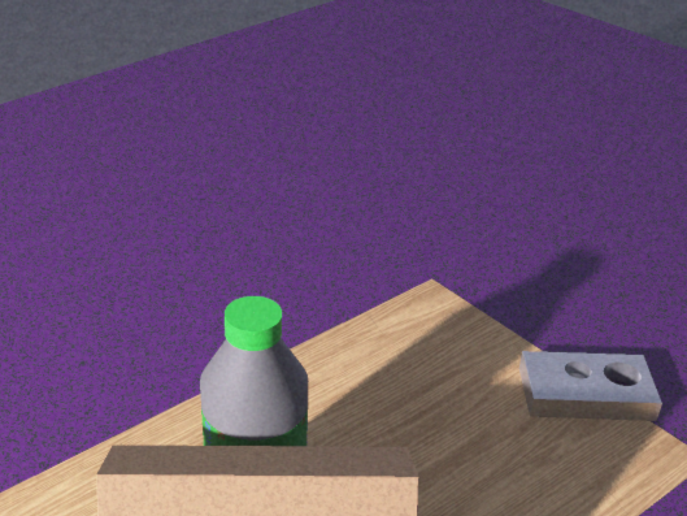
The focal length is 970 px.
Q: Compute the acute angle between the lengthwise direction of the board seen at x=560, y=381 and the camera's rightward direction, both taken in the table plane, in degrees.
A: 0
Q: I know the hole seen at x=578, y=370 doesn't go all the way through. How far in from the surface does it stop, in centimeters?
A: 1.0
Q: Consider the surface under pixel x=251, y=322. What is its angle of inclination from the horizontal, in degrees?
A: 0
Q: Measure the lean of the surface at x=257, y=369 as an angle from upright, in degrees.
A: 29
